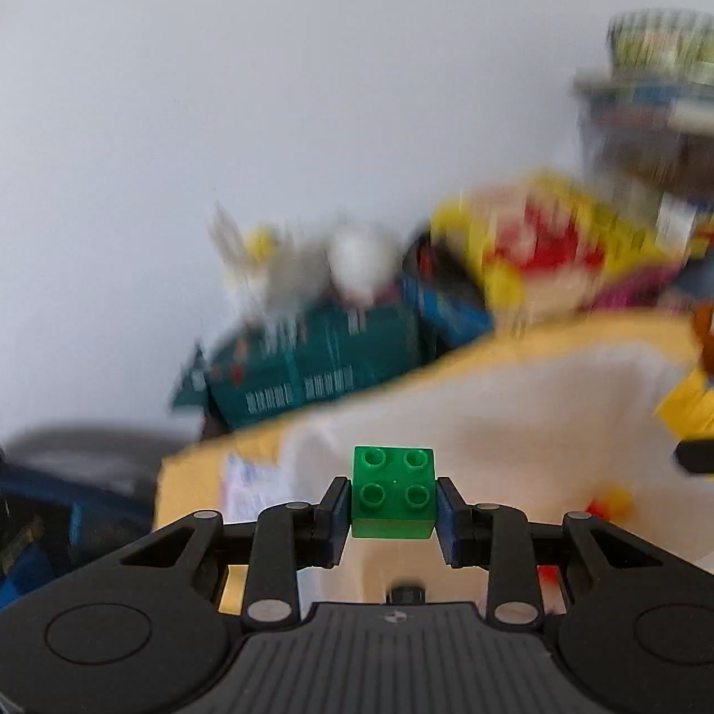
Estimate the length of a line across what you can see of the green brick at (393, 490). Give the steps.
True size ≈ 3.1 cm
Edge pixels: (392, 537), (395, 447)
Apparent size = sqrt((395 - 392)^2 + (537 - 447)^2) = 90 px
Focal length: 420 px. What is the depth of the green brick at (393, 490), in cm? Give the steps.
Distance = focal length * true size / apparent size = 420 * 3.1 / 90 = 14.5 cm
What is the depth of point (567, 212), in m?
0.408
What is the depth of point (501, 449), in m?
0.301
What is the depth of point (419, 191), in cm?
56.1
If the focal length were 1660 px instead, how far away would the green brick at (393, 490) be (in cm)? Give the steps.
Distance = focal length * true size / apparent size = 1660 * 3.1 / 90 = 57.2 cm
